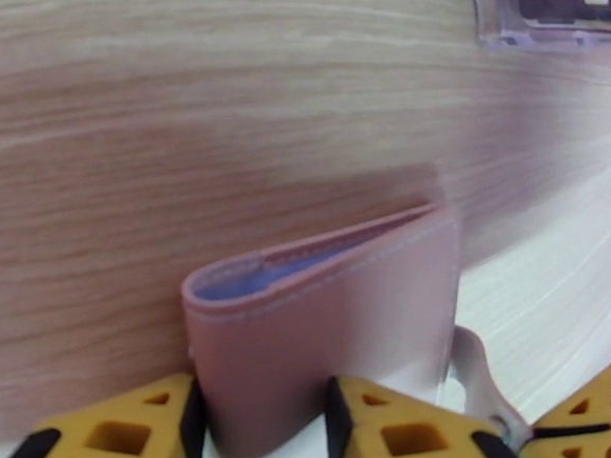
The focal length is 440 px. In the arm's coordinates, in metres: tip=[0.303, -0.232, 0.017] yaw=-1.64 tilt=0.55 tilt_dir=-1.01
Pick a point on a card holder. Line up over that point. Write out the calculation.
Card holder: at (358, 299)
Where the gripper would land: (268, 392)
Offset right in the picture: about 0.019 m
Offset up in the picture: about 0.022 m
Picture right, in the arm's axes = (cos(yaw), sin(yaw)) = (cos(-1.64), sin(-1.64)) = (-0.069, -0.998)
Picture up, in the arm's axes = (-sin(yaw), cos(yaw)) = (0.998, -0.069)
Move = offset right * picture right + offset up * picture up = 0.019 * (-0.069, -0.998) + 0.022 * (0.998, -0.069) = (0.021, -0.020) m
Goal = tip + move = (0.303, -0.232) + (0.021, -0.020) = (0.324, -0.252) m
Distance to move = sqrt(0.021^2 + (-0.020)^2) = 0.029 m
Lined up to begin with (within 0.02 m)? 0.029 >= 0.02, so no
